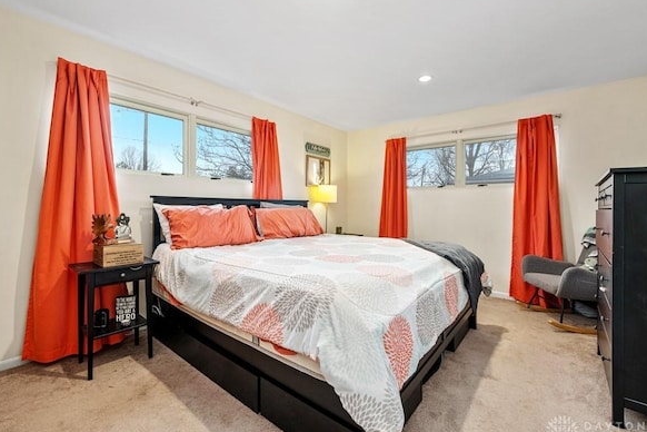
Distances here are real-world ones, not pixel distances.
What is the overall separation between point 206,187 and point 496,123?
12.0ft

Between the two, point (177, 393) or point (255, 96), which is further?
point (255, 96)

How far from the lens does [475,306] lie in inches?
98.1

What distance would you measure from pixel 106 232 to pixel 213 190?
125cm

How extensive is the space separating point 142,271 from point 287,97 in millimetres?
2574

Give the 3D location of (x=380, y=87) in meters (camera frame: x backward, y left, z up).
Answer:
(-3.38, -0.65, 1.46)

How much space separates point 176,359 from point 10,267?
1.29m

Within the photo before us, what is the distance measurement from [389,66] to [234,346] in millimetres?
2739

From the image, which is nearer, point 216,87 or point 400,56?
point 400,56

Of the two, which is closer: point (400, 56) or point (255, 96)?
point (400, 56)

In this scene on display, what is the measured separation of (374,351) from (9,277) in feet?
8.21

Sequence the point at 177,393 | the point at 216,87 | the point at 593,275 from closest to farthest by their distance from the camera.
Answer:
the point at 177,393
the point at 593,275
the point at 216,87

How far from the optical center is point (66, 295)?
83.5 inches

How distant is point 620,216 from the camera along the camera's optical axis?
5.05 ft

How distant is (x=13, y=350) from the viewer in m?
2.04

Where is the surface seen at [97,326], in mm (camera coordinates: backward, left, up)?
(-2120, 1631, -793)

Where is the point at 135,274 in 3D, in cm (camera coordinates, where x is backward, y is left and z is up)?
(-214, 137, -42)

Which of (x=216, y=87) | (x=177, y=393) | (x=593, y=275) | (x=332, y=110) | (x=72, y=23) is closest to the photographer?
(x=177, y=393)

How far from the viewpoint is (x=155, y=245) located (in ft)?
8.80

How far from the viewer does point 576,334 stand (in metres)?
2.76

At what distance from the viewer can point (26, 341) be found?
2.06 metres

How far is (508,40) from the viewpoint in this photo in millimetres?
2433

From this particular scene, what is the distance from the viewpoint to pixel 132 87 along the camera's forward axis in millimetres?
2590
